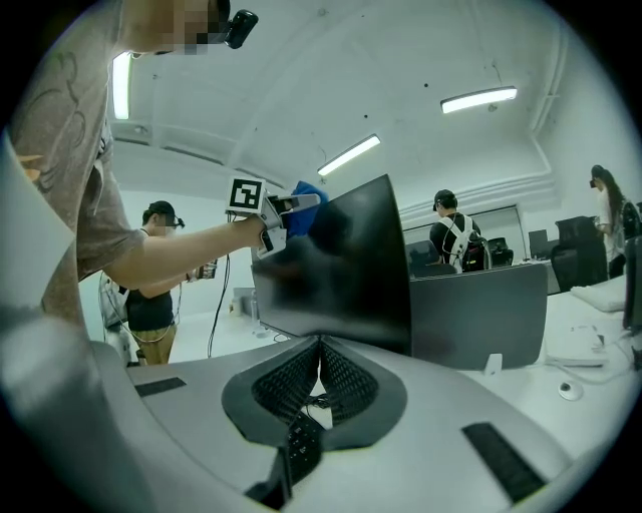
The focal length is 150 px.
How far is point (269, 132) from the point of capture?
80.85 inches

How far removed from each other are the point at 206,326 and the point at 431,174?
4.00m

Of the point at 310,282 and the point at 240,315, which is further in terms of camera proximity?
the point at 240,315

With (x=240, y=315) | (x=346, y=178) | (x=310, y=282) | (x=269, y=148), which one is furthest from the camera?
(x=346, y=178)

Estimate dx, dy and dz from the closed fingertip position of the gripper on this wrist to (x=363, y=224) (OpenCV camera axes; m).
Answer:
(0.084, -0.115, 0.161)

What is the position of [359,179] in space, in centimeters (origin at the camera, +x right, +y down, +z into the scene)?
(91.8, -191.6, 336.6)

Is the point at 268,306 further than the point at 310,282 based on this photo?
Yes

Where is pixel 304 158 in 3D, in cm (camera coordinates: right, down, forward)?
(-35.3, -206.0, 277.3)

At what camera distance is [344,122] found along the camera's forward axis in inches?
78.34

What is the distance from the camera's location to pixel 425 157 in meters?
2.35

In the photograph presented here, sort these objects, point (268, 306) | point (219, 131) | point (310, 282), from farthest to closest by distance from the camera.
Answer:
1. point (219, 131)
2. point (268, 306)
3. point (310, 282)

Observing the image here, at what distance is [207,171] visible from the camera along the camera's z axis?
83.57 inches

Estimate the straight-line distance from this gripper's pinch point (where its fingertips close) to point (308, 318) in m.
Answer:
0.30

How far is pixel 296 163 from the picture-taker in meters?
2.89

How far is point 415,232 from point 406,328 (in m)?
3.48

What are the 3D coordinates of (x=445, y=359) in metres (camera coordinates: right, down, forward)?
(0.325, 0.263, 0.285)

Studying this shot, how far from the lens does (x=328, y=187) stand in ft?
12.40

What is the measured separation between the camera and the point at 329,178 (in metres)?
3.47

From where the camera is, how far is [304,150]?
2563 millimetres

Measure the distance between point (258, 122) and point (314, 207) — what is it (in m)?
2.61

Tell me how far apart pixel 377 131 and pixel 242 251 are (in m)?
3.16

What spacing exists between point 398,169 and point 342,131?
145.6cm

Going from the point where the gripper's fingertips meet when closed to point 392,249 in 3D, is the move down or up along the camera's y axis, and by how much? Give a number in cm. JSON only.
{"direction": "up", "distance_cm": 6.8}

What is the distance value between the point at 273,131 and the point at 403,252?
2.96 metres

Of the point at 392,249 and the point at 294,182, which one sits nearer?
the point at 392,249

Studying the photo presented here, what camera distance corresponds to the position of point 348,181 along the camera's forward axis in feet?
11.51

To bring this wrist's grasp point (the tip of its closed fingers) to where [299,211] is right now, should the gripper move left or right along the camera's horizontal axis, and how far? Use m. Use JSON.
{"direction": "left", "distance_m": 0.041}
